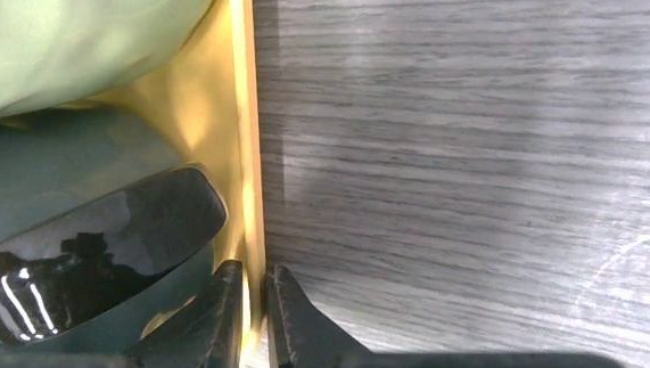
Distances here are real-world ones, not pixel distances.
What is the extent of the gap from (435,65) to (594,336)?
0.07 m

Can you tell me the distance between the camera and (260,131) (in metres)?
0.13

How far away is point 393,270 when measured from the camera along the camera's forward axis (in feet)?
0.43

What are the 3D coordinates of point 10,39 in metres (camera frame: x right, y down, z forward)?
(-0.057, -0.027, 0.085)

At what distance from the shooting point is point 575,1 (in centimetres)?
10.2

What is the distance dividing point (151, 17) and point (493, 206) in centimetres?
8.9

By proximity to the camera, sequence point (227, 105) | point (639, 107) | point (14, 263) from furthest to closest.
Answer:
point (227, 105), point (639, 107), point (14, 263)

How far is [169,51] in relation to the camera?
126mm

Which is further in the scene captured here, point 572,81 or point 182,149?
point 182,149

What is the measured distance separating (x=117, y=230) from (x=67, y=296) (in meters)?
0.02

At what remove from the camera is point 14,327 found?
0.08 m

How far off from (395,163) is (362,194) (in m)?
0.01

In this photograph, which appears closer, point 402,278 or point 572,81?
point 572,81

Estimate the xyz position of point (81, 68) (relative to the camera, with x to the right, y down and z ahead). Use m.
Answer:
(-0.055, -0.026, 0.106)

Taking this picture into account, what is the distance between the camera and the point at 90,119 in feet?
0.42

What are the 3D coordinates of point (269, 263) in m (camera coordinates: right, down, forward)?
(-0.017, 0.024, 0.146)

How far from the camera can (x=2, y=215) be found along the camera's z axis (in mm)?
90

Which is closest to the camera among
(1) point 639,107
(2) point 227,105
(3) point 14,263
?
(3) point 14,263

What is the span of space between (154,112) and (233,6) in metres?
0.04

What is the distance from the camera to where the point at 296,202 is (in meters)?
0.14

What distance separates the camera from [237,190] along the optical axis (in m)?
0.14

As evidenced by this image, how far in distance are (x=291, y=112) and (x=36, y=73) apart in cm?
6.0
